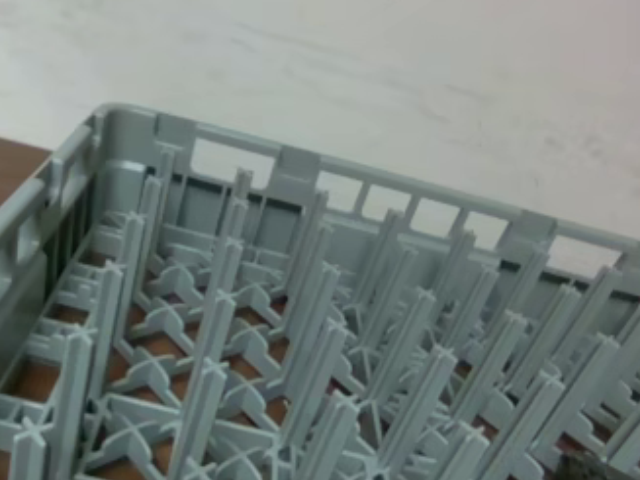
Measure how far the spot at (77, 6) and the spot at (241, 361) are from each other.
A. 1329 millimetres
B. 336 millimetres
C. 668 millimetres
B. 336 millimetres
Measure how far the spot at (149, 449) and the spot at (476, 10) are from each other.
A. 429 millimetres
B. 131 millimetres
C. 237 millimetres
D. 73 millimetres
A. 429 millimetres
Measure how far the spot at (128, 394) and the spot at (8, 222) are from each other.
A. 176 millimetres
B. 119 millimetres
B. 119 millimetres
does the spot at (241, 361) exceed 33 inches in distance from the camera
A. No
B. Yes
A. No
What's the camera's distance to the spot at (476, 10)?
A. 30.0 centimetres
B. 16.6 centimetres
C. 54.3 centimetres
C. 54.3 centimetres
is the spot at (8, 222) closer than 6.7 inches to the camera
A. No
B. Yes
A. No
